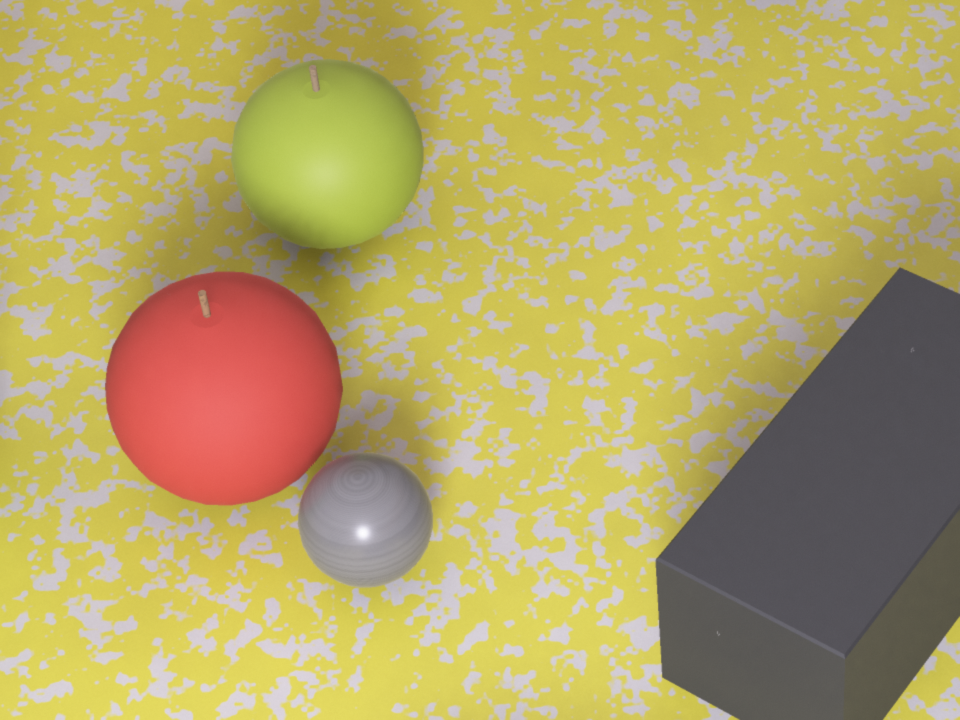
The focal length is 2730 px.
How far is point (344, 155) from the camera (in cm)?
92.9
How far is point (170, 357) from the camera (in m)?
0.855
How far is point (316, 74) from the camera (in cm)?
93.2
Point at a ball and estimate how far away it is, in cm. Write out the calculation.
Location: (365, 519)
Edges: (365, 452), (365, 587)
Size in the image = 587 - 452 = 135 px
Actual size: about 4.2 cm
Depth = focal length * actual size / size in the image = 2730 * 4.2 / 135 = 84.9 cm
